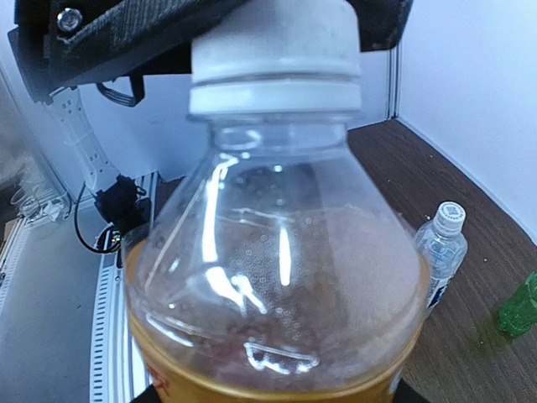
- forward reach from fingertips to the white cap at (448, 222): 14.6 cm
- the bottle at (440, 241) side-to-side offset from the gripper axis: 16.9 cm to the right
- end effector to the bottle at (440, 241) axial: 15.4 cm
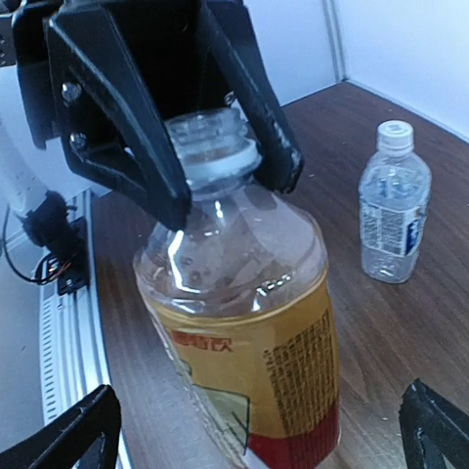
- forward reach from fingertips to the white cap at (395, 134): 20.5 cm
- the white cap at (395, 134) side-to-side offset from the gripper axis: 11.5 cm to the right
